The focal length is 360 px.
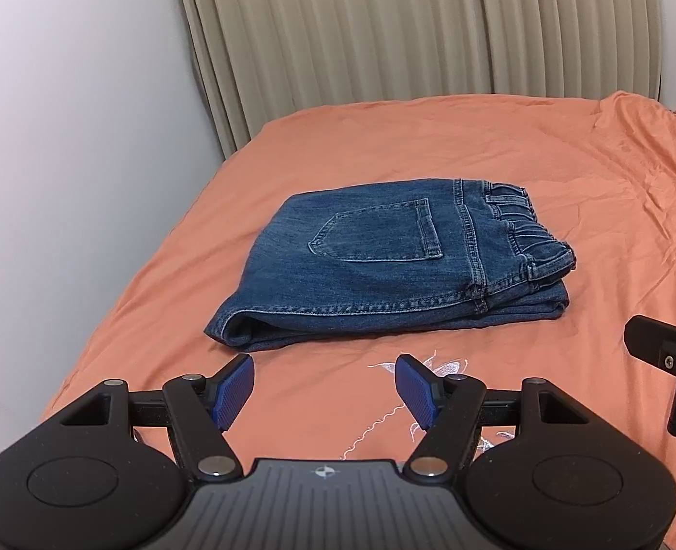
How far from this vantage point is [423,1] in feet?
3.62

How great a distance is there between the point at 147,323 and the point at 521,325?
1.416ft

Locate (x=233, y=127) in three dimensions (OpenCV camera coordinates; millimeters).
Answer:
(-482, -689, 1548)

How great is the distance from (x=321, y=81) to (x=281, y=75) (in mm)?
181

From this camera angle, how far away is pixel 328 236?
400 mm

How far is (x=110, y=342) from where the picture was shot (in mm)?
405

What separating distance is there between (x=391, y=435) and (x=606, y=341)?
20.8cm

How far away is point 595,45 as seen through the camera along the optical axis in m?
1.02

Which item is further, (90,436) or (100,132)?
(100,132)

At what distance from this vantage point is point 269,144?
895mm

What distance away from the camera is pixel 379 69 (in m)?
1.31

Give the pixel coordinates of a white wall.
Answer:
(57,169)

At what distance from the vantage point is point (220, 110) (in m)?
1.51

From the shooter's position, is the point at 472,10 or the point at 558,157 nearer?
the point at 558,157

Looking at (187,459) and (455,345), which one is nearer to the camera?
(187,459)

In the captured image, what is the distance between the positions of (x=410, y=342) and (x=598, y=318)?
0.614 feet

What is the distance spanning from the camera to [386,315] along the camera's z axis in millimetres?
312

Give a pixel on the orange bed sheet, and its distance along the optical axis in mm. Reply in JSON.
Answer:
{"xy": [492, 155], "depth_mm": 619}

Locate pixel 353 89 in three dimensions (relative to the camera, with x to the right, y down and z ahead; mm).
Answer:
(70, -778, 1384)
